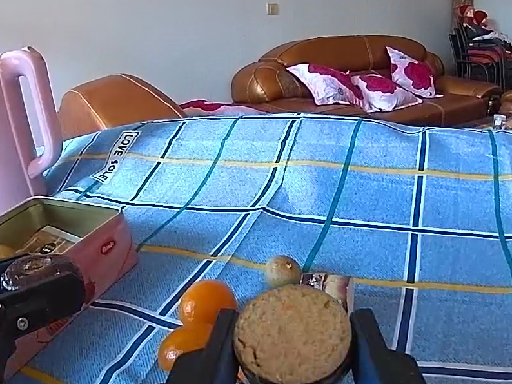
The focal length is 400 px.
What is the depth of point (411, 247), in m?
0.308
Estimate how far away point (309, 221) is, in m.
0.359
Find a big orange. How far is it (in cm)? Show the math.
Location: (206, 297)
Edge pixels: (180, 318), (229, 287)
Apparent span = sqrt((229 - 180)^2 + (318 - 287)^2) = 58 px
Actual span: about 3.5 cm
Distance from the camera = focal length * actual span / apparent span = 400 * 3.5 / 58 = 24.1 cm
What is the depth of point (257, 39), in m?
2.613
